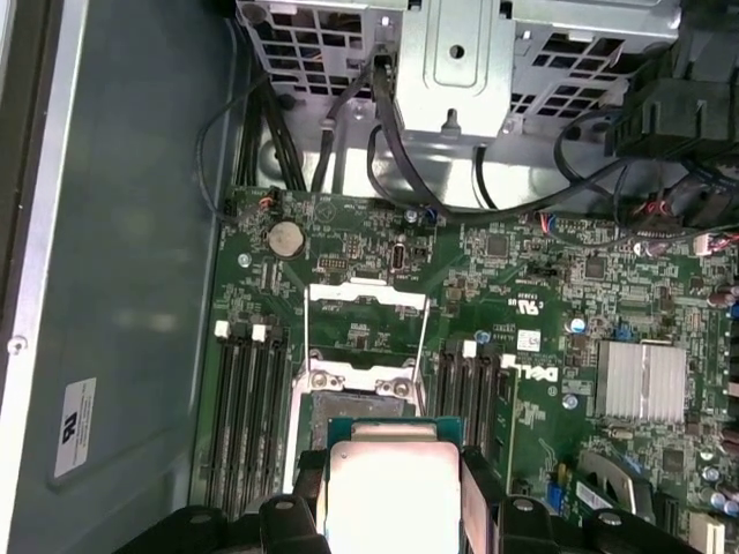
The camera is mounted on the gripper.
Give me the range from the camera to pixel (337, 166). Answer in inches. approximately 11.3in
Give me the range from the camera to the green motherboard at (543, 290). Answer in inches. approximately 10.5in
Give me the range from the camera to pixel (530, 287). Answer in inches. approximately 10.5in
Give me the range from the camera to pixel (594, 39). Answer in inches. approximately 7.9in
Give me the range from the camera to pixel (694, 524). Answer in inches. approximately 10.0in
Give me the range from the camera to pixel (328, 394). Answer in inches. approximately 10.1in
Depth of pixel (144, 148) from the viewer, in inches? approximately 7.1in
